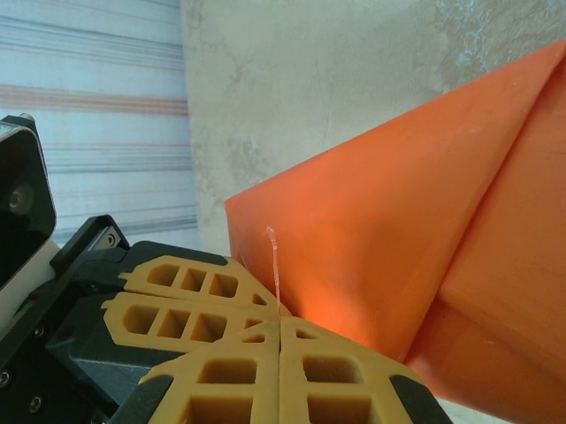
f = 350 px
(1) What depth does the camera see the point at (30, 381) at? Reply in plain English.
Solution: From the look of it, the point at (30, 381) is 106 mm from the camera.
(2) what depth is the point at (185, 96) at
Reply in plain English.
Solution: The depth at the point at (185, 96) is 677 mm.
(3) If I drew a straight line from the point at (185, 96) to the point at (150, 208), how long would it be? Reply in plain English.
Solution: The estimated distance from the point at (150, 208) to the point at (185, 96) is 228 mm.
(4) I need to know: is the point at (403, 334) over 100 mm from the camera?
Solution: No.
